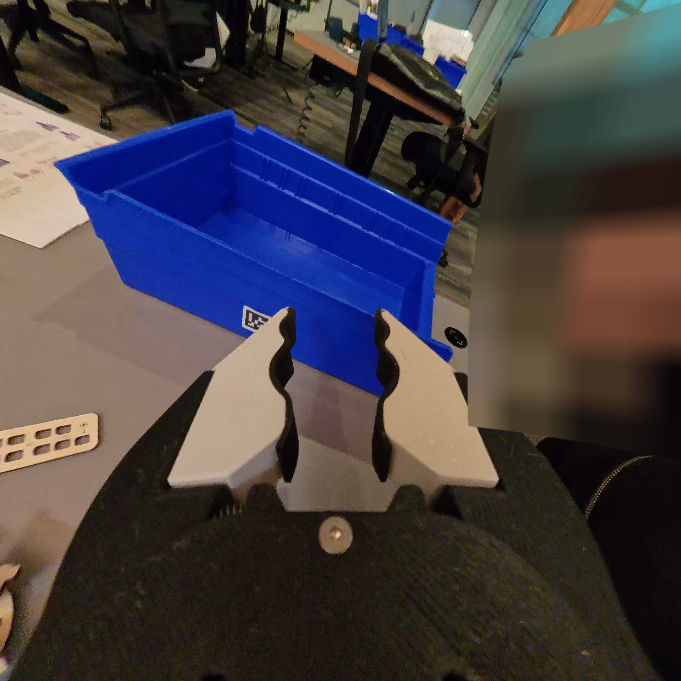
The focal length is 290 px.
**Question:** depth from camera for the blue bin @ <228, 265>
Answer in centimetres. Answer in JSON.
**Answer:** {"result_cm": 19.6}

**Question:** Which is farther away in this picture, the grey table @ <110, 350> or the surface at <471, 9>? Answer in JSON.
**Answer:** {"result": "surface at <471, 9>"}

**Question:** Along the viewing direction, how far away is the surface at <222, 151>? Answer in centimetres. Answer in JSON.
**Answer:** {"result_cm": 32.3}

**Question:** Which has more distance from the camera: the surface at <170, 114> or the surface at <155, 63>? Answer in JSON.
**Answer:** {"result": "surface at <170, 114>"}

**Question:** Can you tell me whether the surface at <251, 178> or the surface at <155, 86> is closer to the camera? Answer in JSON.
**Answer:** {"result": "surface at <251, 178>"}

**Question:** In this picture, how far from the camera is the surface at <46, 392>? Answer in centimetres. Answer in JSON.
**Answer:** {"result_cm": 19.0}

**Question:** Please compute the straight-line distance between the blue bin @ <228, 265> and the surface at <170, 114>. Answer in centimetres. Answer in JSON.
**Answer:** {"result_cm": 232.1}

